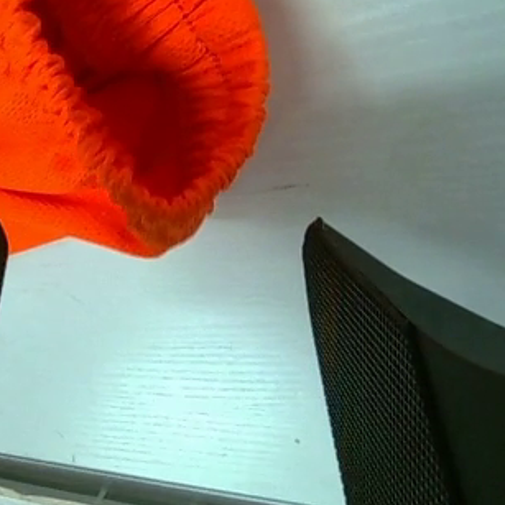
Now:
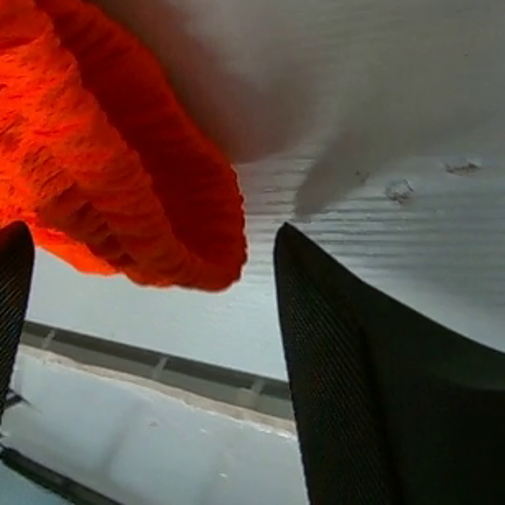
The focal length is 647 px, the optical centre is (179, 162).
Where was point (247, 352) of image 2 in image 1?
[203, 465]
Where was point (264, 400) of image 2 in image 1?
out of view
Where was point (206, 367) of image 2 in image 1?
[154, 489]
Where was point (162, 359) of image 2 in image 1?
[111, 484]
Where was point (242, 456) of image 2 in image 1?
out of view
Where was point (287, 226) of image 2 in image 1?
on the gripper
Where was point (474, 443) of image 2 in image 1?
on the gripper
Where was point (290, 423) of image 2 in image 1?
out of view
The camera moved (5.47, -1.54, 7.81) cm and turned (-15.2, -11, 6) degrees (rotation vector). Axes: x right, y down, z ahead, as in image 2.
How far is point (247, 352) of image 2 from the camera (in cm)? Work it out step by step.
Match in image 1: (203, 465)
Lens distortion: small
Corrected for the turn = (203, 465) rotated by (15.2, 11, -6) degrees = (345, 270)
Disparity in x = 345 - 247 = 98 px
Pixels from centre = 345 - 179 = 166 px
Depth = (focal length · move right - pixels from centre · move ahead) / disparity = (647 · 5.47 - 166 · 7.81) / 98 = (3539.09 - 1296.46) / 98 = 2242.63 / 98 = 22.9 cm
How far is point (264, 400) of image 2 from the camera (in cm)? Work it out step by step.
Match in image 1: out of view, so can't triangulate
Depth by eye ≈ 26.3 cm
